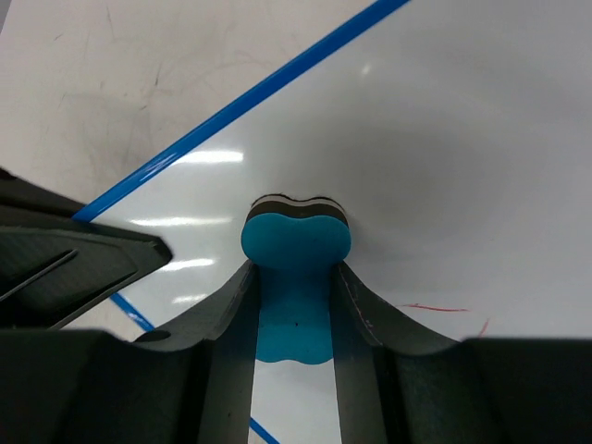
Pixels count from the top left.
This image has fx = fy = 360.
What's farther from the viewpoint: the point at (535, 240) or the point at (153, 52)? Reply in plain English.
Answer:
The point at (153, 52), I'd say.
So how much further back is the faint red stroke at (435, 309) than the small blue eraser at (296, 268), then? Reply in plain English.
Answer:
Estimated 1.2 inches.
What is the distance between the camera and the whiteboard at (462, 139)? Reply in plain English.
Answer:
The depth is 5.3 inches.
For my depth test, please say which of the point at (170, 311) and the point at (303, 184) is the farther object. Reply in plain English.
Answer:
Farther: the point at (170, 311)
Camera distance of the point at (458, 407)? Reply in plain English.
Answer:
Close to 1.5 inches.
Give me the range from the camera to the point at (359, 86). Reply in plain English.
Answer:
It's roughly 4.9 inches from the lens.
